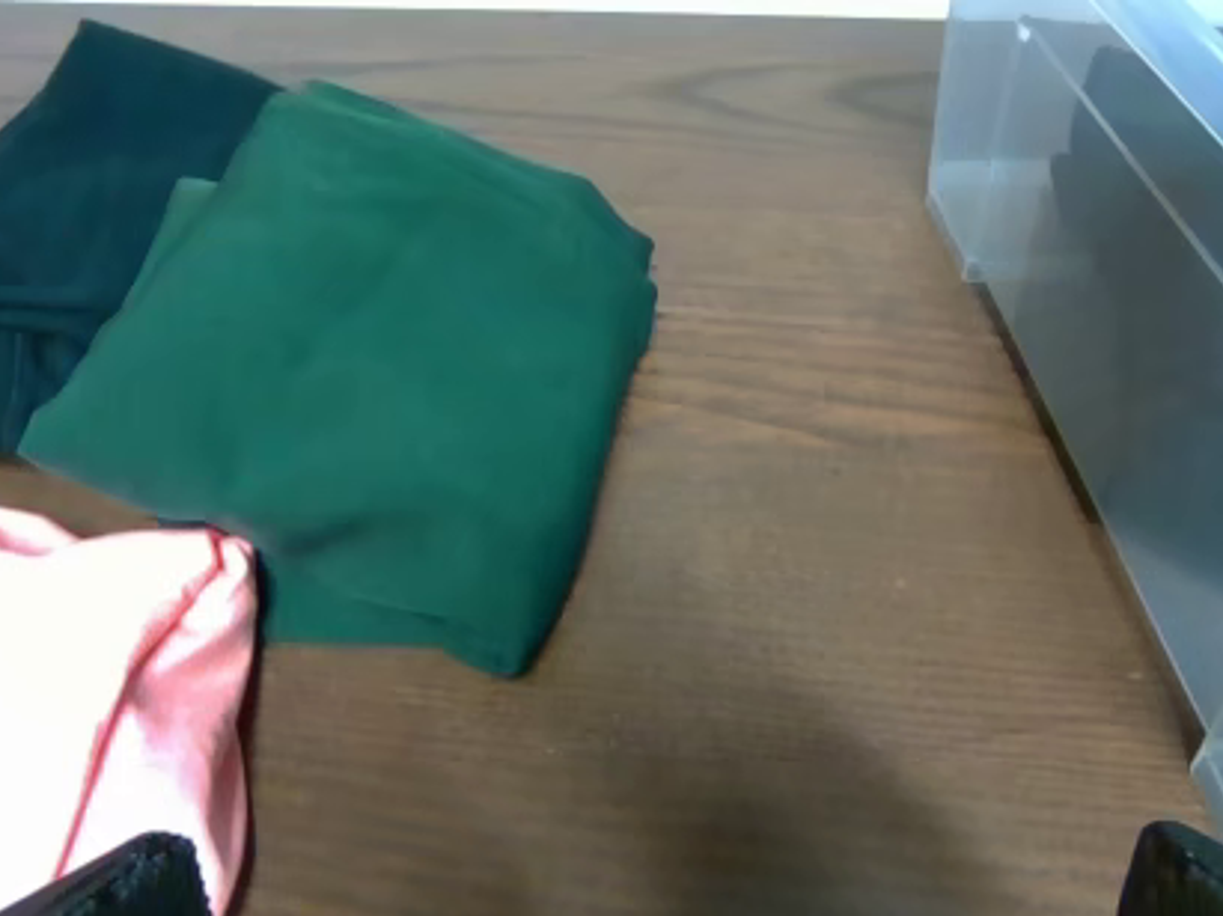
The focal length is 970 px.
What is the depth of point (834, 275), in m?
0.37
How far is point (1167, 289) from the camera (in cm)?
21.4
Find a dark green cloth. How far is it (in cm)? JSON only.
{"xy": [346, 391], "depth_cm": 23.8}
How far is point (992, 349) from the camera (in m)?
0.34
